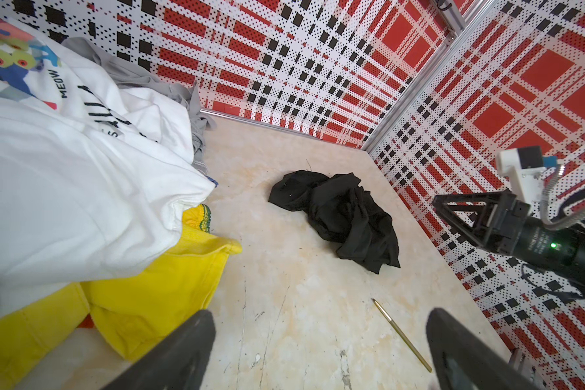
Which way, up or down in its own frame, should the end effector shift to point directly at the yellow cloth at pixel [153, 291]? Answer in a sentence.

In the end effector's frame, pointing straight at the yellow cloth at pixel [153, 291] requires the gripper to move down.

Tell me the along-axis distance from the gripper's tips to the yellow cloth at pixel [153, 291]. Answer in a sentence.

I'd say 11.0 centimeters.

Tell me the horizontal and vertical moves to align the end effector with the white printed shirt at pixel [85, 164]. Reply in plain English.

18.9 centimeters to the left and 2.8 centimeters up in the end effector's frame.

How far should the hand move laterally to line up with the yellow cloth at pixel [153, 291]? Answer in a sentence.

It comes to 17.6 centimeters to the left.

